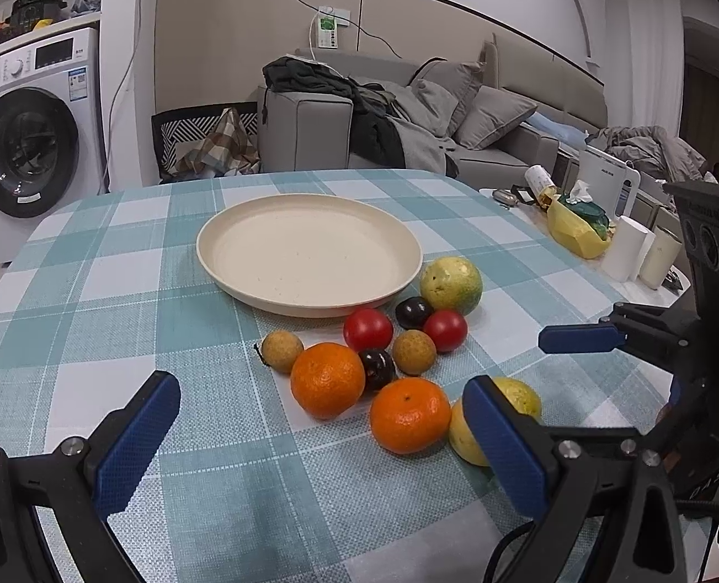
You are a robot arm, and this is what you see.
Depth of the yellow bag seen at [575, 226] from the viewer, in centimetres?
60

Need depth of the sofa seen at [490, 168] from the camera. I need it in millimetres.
1290

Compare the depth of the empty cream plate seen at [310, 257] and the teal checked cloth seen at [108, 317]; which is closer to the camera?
teal checked cloth

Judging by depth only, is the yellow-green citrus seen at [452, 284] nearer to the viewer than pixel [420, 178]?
Yep

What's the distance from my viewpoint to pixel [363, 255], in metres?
0.32

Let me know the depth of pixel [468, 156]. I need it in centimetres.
126

